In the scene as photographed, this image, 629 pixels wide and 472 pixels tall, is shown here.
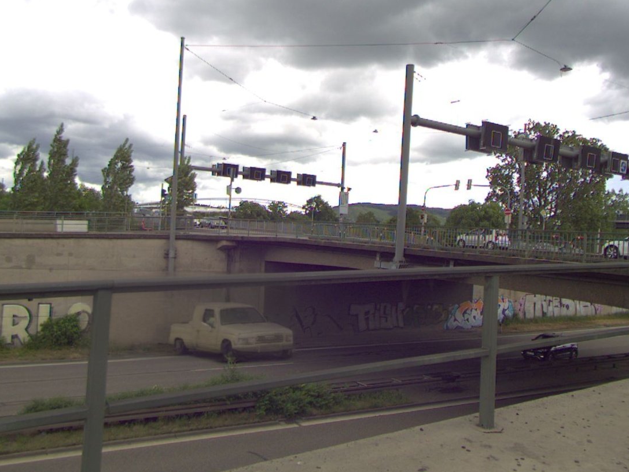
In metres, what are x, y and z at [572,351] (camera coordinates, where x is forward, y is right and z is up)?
(34.91, 15.01, -6.49)

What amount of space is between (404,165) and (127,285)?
59.2 feet

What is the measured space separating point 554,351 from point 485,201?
3980cm

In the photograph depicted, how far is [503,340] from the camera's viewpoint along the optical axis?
4275cm

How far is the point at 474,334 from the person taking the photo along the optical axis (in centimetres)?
4545

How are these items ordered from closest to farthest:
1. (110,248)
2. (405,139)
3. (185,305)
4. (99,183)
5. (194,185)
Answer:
(405,139)
(110,248)
(185,305)
(99,183)
(194,185)

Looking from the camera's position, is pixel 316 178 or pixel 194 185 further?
pixel 316 178

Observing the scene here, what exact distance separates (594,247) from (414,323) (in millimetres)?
28966

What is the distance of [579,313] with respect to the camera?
6133 centimetres

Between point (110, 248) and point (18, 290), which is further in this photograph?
point (110, 248)

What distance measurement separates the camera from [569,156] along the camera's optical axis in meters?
33.4

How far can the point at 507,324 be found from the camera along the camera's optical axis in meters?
51.3

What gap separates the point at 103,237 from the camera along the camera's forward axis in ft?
107

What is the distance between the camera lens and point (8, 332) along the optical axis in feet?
97.5

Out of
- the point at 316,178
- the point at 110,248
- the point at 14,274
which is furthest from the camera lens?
the point at 316,178

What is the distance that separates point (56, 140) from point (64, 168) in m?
2.38

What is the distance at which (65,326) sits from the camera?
101 feet

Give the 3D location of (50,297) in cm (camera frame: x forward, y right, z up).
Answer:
(3094, -1478, -334)

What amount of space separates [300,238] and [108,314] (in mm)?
12029

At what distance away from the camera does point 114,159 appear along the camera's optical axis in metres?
43.8

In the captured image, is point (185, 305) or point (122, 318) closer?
point (122, 318)

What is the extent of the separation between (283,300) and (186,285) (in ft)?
23.6

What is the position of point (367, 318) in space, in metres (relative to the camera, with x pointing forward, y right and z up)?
(44.09, 3.92, -5.99)
